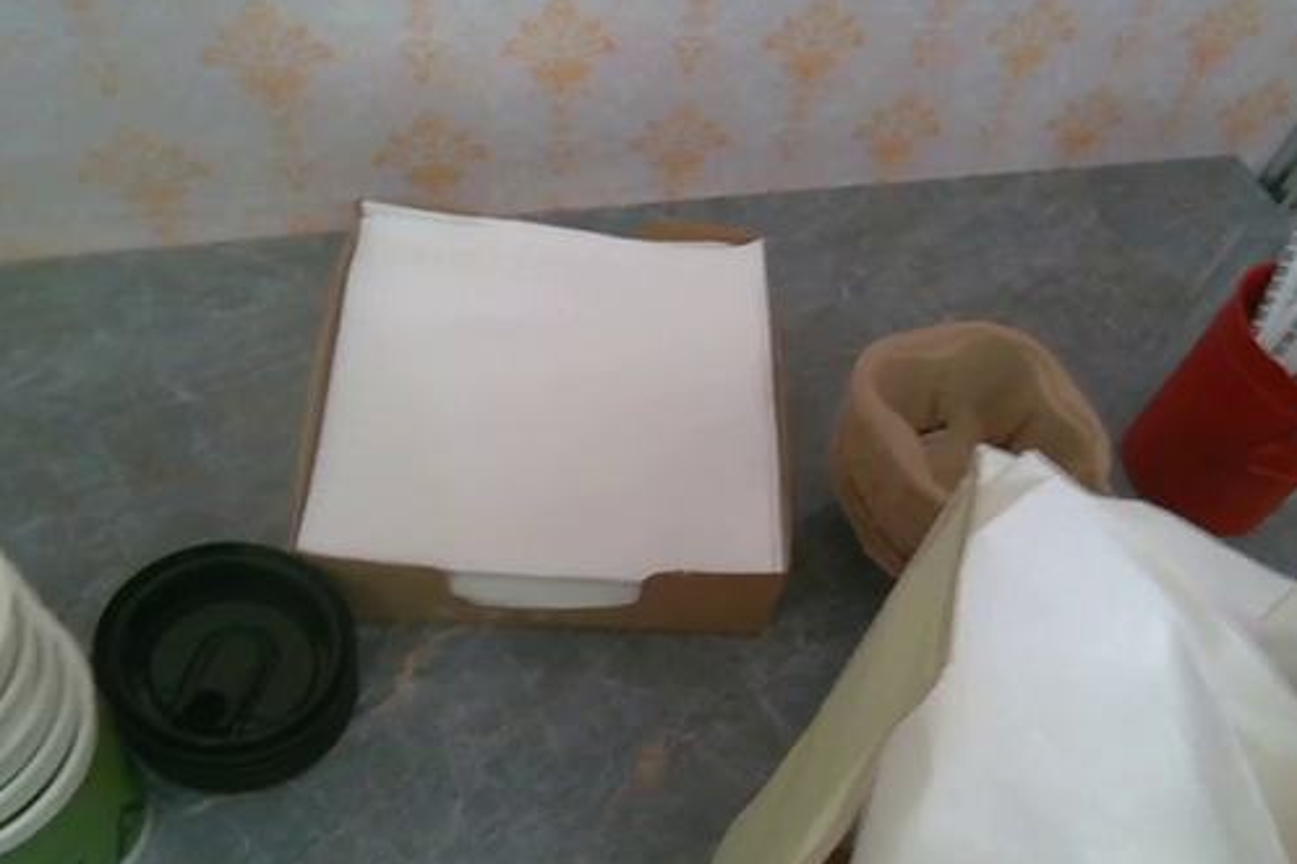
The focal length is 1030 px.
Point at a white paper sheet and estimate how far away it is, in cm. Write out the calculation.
Pixel: (551, 403)
Edge pixels: (333, 381), (774, 427)
Size in pixels = √((774 − 333)² + (427 − 381)²) = 443 px
Actual size ≈ 19.7 cm
Distance = focal length × actual size ÷ size in pixels = 1030 × 19.7 ÷ 443 = 45.8 cm
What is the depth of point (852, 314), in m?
0.606
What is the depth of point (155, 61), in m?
0.472
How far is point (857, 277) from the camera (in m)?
0.623
